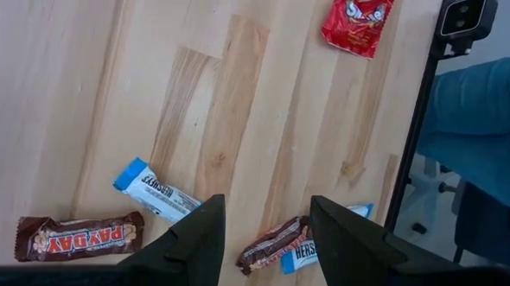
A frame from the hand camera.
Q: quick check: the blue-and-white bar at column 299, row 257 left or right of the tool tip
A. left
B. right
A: B. right
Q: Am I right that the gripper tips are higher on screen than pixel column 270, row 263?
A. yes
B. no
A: A. yes
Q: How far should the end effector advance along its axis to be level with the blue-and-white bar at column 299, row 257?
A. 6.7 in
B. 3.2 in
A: A. 6.7 in
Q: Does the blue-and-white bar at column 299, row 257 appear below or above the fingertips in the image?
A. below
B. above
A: A. below
